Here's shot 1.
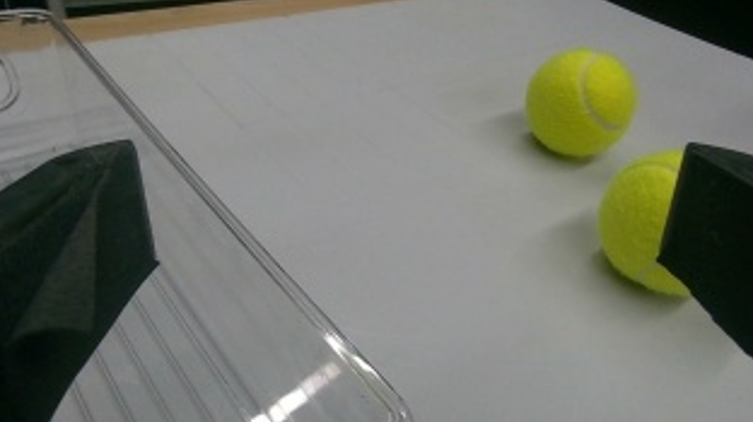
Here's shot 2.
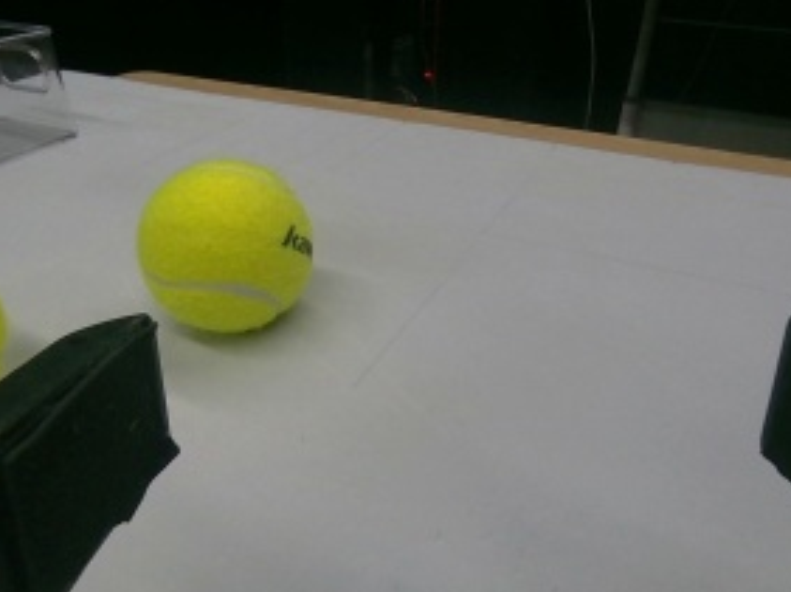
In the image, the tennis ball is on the left.
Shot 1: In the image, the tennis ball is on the right.
